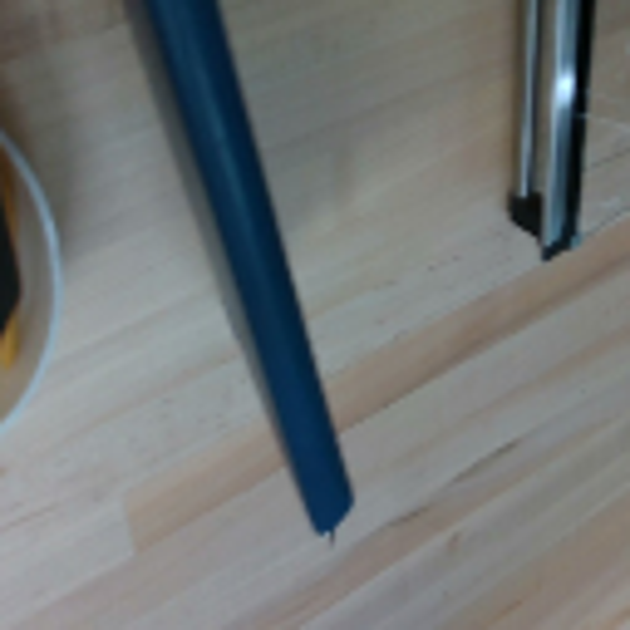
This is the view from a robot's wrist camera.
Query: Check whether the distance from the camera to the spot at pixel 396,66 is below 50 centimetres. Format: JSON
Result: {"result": true}
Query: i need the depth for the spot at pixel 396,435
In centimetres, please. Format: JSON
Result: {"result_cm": 43.3}
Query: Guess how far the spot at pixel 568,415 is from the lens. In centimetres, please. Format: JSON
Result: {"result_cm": 50.2}
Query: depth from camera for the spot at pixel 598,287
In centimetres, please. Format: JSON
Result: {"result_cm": 47.1}
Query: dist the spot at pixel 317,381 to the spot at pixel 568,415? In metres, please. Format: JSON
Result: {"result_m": 0.353}
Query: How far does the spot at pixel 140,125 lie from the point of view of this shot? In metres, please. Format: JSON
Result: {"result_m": 0.304}
